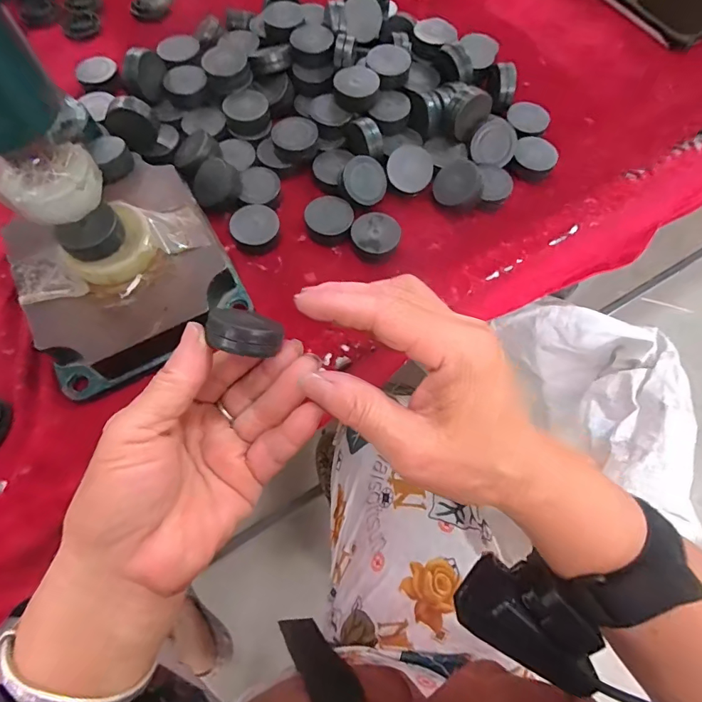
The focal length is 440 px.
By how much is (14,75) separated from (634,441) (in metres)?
0.478

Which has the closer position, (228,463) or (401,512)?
(228,463)

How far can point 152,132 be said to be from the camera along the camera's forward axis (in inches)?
12.67

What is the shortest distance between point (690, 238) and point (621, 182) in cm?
122.5

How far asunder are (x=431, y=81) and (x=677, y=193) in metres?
0.225

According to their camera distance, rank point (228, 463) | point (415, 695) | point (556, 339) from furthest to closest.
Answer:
1. point (556, 339)
2. point (415, 695)
3. point (228, 463)

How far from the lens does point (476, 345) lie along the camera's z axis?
17.5 cm

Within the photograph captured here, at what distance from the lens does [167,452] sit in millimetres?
183

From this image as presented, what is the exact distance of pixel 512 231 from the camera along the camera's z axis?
1.015 feet

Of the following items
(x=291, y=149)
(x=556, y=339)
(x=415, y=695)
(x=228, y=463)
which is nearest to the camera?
(x=228, y=463)

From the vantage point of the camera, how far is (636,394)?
17.85 inches

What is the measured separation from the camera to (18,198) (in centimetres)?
19.5

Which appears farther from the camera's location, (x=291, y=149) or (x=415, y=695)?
(x=291, y=149)

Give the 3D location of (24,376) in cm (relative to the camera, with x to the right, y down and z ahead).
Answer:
(-19.2, 1.5, 26.0)

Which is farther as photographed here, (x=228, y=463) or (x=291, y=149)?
(x=291, y=149)

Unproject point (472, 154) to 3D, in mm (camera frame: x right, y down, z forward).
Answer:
(88, -142, 320)

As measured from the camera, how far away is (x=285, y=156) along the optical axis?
1.040 feet

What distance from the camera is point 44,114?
7.28 inches

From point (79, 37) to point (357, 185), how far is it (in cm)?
30.9

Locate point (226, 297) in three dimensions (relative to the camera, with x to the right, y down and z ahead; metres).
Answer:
(-0.078, -0.034, 0.277)

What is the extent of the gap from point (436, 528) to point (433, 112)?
0.316m

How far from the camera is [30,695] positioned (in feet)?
0.526

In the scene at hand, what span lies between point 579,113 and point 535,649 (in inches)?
15.23
